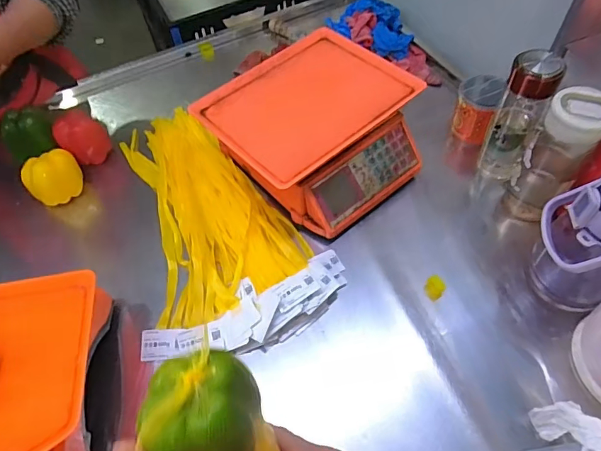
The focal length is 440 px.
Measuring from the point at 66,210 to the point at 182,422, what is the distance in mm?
607

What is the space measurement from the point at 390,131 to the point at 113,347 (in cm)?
52.5

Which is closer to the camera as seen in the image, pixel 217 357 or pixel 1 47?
pixel 217 357

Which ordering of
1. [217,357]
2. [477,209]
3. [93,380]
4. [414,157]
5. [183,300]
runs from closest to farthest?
1. [217,357]
2. [93,380]
3. [183,300]
4. [414,157]
5. [477,209]

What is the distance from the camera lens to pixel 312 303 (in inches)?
23.53

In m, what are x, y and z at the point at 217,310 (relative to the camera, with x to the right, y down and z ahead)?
(-0.115, 0.118, 0.609)

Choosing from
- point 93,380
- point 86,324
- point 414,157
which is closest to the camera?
point 86,324

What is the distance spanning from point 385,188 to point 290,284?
0.746 ft

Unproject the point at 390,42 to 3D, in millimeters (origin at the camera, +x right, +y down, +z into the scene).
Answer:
(189, -384, 926)

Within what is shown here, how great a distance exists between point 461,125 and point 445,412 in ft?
1.591

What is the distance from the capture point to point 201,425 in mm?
290

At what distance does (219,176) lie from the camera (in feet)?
2.464

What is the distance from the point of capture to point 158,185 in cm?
76.5

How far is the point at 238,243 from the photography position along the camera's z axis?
667 millimetres

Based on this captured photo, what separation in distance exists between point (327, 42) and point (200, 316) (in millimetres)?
523

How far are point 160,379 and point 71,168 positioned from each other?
1.858 feet

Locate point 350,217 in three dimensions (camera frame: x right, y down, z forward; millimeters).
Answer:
(77, -13, 680)

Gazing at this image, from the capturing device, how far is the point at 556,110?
1.798 ft

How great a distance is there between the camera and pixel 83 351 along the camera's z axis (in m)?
0.483

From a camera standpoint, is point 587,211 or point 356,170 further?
point 356,170

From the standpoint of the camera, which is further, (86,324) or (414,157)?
(414,157)

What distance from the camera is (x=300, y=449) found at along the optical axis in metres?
0.423

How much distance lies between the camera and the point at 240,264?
2.105ft
